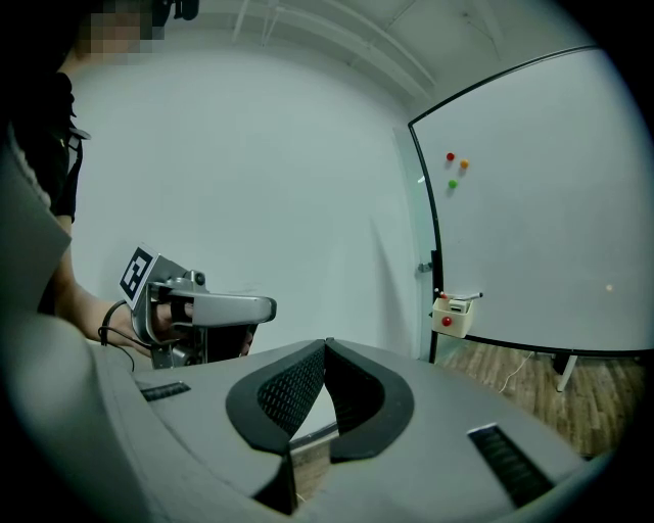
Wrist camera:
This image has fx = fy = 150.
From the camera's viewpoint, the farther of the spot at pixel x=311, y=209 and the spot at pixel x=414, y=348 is the spot at pixel x=414, y=348.
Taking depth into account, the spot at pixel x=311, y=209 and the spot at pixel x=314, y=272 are 31.7 centimetres apart.
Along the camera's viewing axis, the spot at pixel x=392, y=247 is 107.8 centimetres out.
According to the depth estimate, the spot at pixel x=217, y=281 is 53.6 centimetres from the camera.
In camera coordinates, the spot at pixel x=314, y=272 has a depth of 75.2 centimetres.
